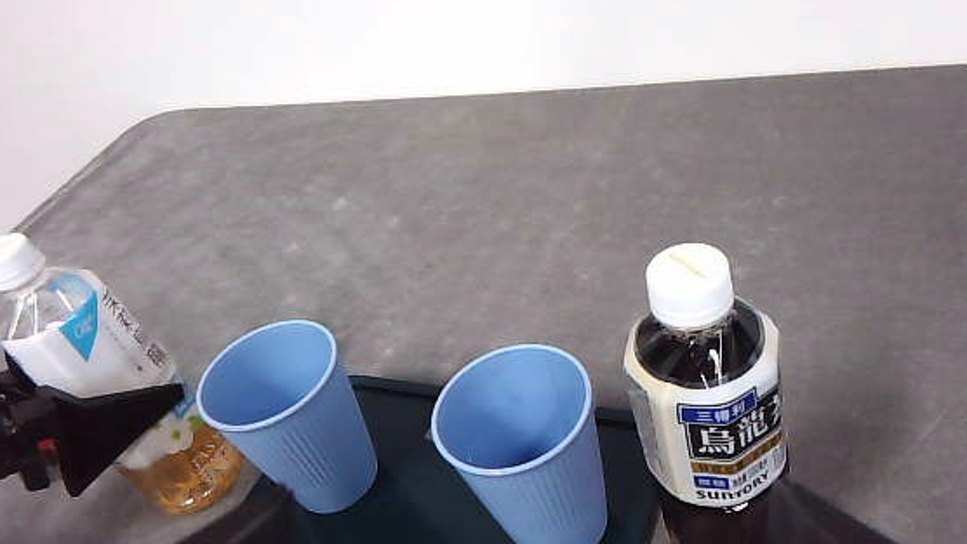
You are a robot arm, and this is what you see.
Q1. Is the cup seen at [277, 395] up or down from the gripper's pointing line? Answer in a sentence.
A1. To aim directly at the cup seen at [277, 395], the end effector must shift, in its own frame, down.

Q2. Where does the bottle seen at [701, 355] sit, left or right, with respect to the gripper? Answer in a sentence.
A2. With respect to the fingers, the bottle seen at [701, 355] is located on the right.

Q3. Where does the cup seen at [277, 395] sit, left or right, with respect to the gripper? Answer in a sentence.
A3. With respect to the fingers, the cup seen at [277, 395] is located on the left.

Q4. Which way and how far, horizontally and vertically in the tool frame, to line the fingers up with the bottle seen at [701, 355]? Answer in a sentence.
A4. To line the gripper up with the bottle seen at [701, 355] in its own frame, it should move 6.3 centimeters to the right and 4.7 centimeters down.

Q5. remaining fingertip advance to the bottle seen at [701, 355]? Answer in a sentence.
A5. The forward offset of the bottle seen at [701, 355] from the gripper's fingertips along the gripper's pointing direction is 16.5 centimeters.

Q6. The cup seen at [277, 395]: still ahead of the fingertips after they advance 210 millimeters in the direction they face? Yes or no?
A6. Yes.

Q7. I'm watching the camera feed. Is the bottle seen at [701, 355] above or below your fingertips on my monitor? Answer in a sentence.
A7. In the photo, the bottle seen at [701, 355] is above the fingertips.

